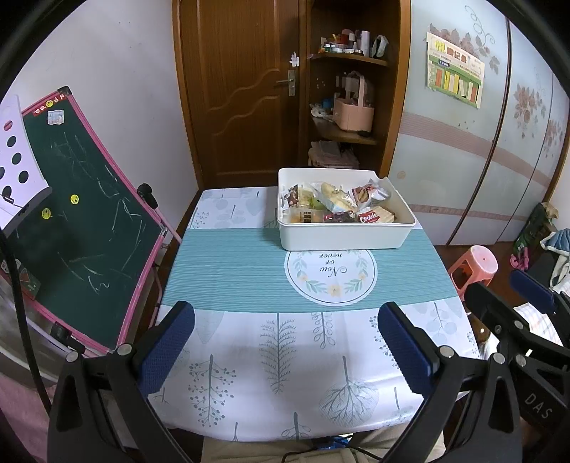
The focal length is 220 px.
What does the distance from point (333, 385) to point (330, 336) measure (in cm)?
8.8

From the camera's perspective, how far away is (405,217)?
1.528 ft

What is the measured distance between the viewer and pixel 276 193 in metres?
0.654

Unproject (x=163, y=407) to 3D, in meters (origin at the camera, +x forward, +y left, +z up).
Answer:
(0.245, 0.201, -0.278)

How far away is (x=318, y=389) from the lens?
0.284 metres

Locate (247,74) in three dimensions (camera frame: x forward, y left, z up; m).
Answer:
(1.139, 0.240, 1.113)

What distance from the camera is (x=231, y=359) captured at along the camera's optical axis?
321 mm

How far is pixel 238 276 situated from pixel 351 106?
96.3cm

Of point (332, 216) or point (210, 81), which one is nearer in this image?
point (332, 216)

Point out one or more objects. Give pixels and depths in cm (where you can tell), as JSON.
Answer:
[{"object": "green chalkboard", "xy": [78, 213]}, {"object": "table", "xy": [249, 278], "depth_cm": 43.9}]

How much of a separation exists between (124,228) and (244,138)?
1.201 m

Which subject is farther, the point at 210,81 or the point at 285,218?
the point at 210,81

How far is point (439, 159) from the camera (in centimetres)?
89.7

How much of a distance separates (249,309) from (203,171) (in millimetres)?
1586

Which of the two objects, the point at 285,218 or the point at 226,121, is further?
the point at 226,121

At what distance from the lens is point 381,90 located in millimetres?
778

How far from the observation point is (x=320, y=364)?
0.314m

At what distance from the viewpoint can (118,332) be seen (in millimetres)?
445
